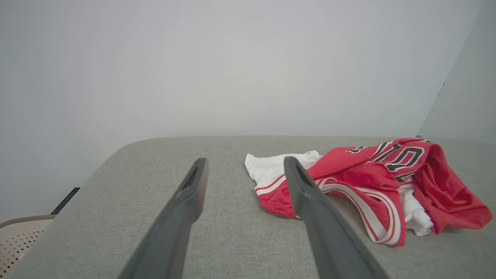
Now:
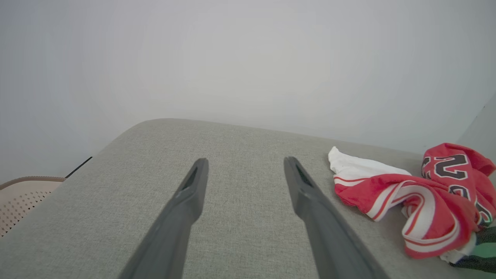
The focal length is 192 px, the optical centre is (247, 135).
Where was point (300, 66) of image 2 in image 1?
[270, 71]
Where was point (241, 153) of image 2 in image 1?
[225, 164]
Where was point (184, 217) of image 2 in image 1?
on the gripper
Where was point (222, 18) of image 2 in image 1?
[189, 34]
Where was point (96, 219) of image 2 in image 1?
[91, 255]
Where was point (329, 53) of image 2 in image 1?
[296, 55]
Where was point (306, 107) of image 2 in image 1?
[283, 108]
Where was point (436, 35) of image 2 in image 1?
[390, 26]
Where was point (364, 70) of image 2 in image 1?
[330, 67]
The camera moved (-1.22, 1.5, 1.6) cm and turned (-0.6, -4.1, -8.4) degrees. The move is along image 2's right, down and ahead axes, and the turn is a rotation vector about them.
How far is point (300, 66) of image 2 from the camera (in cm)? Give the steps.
Same point in image 1: (270, 71)
Lens distortion: small
Corrected for the turn = (270, 71) rotated by (0.6, 4.1, 8.4) degrees = (294, 73)
Parallax in y = 73 - 66 = 7 px, too small to triangulate
Estimated depth ~ 52.8 cm
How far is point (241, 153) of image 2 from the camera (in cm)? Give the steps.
Same point in image 1: (225, 164)
Lens distortion: small
Corrected for the turn = (225, 164) rotated by (0.6, 4.1, 8.4) degrees = (235, 159)
Parallax in x = 235 - 241 = -6 px, too small to triangulate
Estimated depth ~ 35.9 cm
